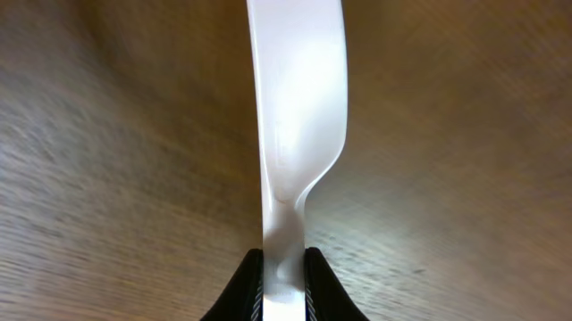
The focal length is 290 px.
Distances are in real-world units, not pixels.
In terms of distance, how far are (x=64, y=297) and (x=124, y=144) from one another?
0.216 ft

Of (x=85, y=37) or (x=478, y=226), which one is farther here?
(x=478, y=226)

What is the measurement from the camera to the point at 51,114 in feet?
0.264

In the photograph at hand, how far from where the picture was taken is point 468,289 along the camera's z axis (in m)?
0.138

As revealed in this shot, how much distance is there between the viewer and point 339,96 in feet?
0.240

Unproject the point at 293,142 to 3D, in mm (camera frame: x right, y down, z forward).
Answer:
(2, -5, 77)

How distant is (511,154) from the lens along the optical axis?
11.0cm

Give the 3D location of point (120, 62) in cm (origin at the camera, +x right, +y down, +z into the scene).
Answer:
(-4.5, -2.7, 7.8)

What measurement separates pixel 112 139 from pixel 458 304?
16.6 cm

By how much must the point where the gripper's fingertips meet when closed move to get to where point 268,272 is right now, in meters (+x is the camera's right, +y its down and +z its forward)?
(-0.005, 0.001, -0.004)

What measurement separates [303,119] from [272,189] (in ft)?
0.073

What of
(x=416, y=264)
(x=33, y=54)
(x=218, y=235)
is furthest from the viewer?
(x=416, y=264)

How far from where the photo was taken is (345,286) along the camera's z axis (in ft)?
0.407

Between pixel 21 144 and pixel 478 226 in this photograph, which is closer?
pixel 21 144

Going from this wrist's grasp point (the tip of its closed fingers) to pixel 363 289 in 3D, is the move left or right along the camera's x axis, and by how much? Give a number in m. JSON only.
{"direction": "right", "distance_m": 0.034}

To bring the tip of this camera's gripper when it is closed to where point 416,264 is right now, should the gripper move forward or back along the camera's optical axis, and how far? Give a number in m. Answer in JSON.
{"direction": "forward", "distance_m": 0.030}

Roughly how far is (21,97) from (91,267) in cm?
6.0

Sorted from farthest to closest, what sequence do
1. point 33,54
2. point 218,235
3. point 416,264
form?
point 416,264, point 218,235, point 33,54

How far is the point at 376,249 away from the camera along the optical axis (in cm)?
11.8

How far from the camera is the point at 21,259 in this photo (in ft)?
0.315

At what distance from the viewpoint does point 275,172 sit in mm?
81

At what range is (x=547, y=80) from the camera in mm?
100

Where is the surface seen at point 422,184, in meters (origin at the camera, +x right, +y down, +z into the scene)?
(0.051, 0.009, 0.109)

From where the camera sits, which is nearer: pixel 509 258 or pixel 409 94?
pixel 409 94

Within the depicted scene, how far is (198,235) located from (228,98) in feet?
0.165

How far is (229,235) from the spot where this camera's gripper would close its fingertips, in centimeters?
2.3

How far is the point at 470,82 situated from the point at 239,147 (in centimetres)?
7.9
